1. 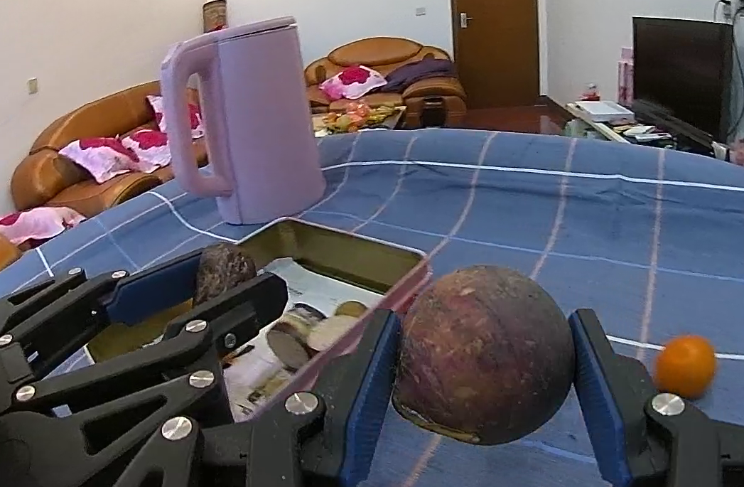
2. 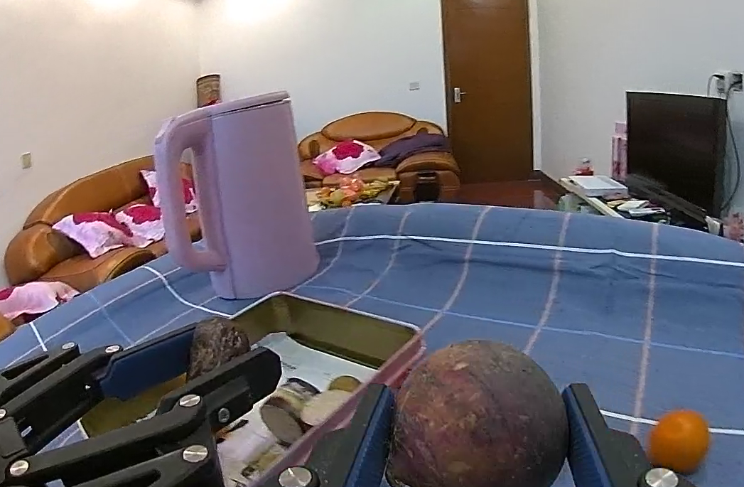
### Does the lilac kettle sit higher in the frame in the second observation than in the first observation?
no

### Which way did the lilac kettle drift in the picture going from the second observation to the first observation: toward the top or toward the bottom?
toward the top

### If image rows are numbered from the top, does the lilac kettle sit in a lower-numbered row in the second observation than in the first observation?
no

